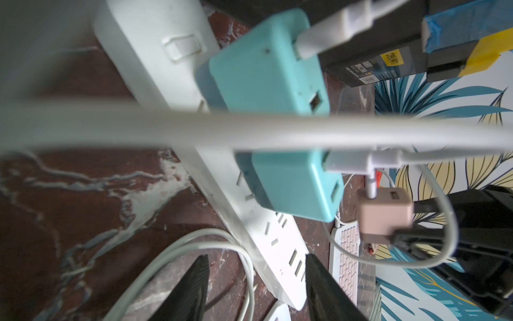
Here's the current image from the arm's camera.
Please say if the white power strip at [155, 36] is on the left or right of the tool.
left
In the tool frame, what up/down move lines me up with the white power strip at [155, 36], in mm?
97 up
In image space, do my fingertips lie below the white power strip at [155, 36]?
yes
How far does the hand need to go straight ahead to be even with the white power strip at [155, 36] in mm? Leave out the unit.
21
